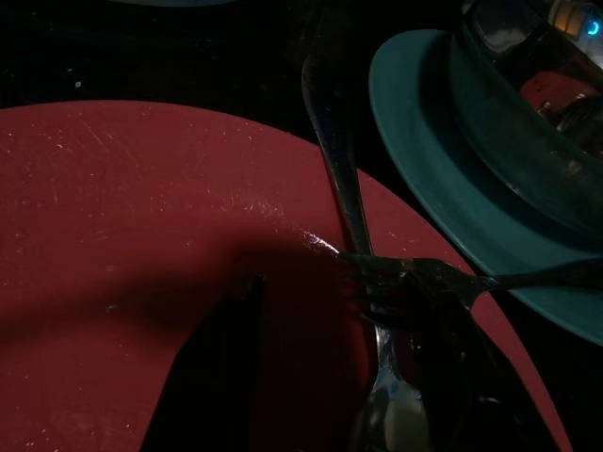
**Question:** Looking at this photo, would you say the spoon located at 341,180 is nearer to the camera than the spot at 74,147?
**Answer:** No.

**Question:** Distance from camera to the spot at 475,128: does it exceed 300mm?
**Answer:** No.

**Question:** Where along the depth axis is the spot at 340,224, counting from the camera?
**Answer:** 12.0cm or so.

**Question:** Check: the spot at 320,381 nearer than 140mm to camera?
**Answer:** Yes.

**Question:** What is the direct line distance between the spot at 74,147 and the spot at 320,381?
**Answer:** Best guess: 9.3cm.

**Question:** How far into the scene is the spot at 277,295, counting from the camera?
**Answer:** It's 11.0cm away.

